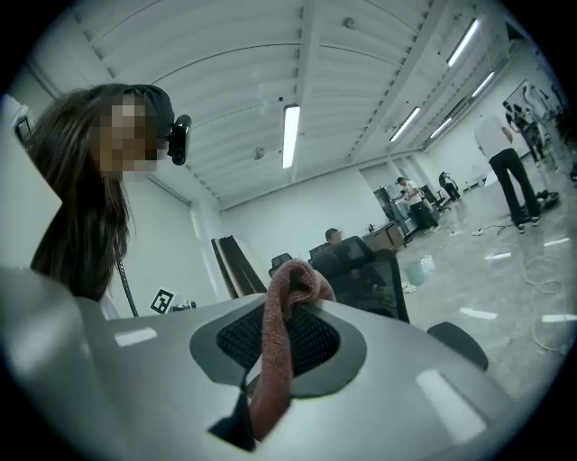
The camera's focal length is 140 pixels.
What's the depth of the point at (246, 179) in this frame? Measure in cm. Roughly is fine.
around 296 cm
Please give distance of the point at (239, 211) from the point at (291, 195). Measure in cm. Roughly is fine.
around 141 cm
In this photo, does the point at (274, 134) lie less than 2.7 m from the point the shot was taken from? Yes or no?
yes
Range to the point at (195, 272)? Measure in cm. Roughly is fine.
around 162 cm
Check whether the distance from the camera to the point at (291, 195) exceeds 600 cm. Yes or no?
no
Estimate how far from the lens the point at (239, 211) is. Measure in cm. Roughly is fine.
around 339 cm
